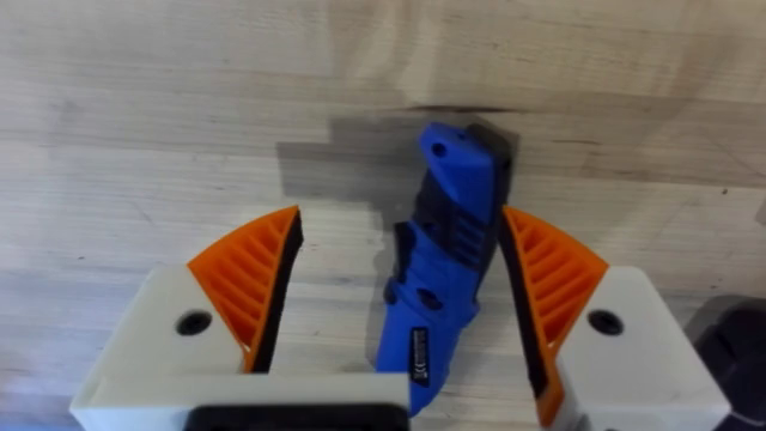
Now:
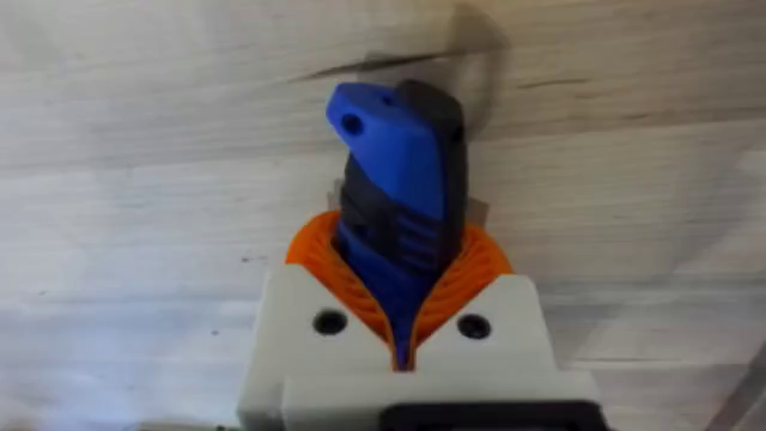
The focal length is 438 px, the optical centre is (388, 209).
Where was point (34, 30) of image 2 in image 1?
[188, 33]
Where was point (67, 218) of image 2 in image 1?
[146, 190]
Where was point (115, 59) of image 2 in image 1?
[252, 68]
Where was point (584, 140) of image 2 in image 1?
[588, 184]
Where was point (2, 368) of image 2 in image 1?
out of view
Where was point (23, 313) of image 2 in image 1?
[51, 275]
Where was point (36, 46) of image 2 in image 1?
[185, 45]
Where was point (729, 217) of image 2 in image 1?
[668, 248]
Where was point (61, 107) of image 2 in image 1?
[186, 96]
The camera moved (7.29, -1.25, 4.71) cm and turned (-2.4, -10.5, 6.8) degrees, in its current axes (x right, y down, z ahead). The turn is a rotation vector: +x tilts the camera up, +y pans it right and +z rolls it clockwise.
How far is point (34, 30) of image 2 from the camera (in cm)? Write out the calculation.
Same point in image 1: (188, 33)
Lens distortion: small
Corrected for the turn = (188, 33) rotated by (2.4, 10.5, -6.8) degrees = (257, 43)
Disparity in x = 257 - 34 = 223 px
Pixels from centre = 257 - 388 = -131 px
Depth = (focal length * move right - pixels from centre * move ahead) / disparity = (438 * 7.29 - (-131) * 4.71) / 223 = (3193.02 - (-617.01)) / 223 = 3810.03 / 223 = 17.1 cm
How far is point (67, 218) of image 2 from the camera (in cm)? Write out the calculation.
Same point in image 1: (146, 190)
Lens distortion: small
Corrected for the turn = (146, 190) rotated by (2.4, 10.5, -6.8) degrees = (240, 196)
Disparity in x = 240 - 67 = 173 px
Pixels from centre = 240 - 388 = -148 px
Depth = (focal length * move right - pixels from centre * move ahead) / disparity = (438 * 7.29 - (-148) * 4.71) / 173 = (3193.02 - (-697.08)) / 173 = 3890.1 / 173 = 22.5 cm
